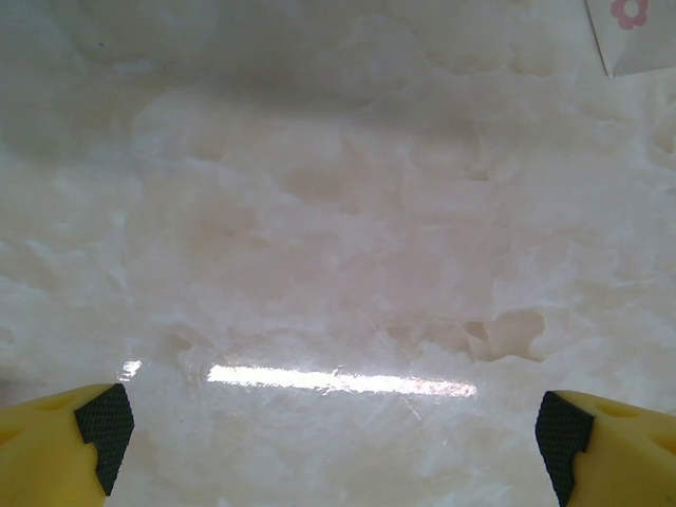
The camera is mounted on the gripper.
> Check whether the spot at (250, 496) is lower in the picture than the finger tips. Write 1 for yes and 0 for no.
1.
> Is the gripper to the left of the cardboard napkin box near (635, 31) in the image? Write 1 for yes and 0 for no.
1
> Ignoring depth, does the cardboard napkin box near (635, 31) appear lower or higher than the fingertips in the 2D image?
The cardboard napkin box near (635, 31) is higher in the 2D image.
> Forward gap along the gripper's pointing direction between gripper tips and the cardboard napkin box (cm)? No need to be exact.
11 cm in the pointing direction.
